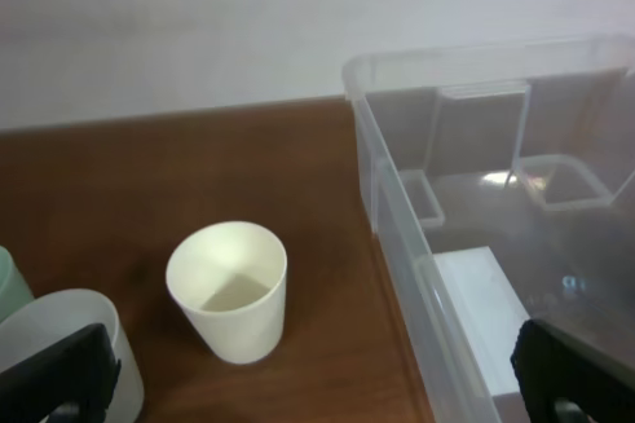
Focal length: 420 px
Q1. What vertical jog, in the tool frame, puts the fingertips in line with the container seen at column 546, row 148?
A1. 3.2 inches down

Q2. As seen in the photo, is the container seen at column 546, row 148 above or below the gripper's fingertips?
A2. above

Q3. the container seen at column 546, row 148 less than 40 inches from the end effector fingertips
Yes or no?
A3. yes

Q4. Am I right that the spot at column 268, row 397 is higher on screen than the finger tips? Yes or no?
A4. no

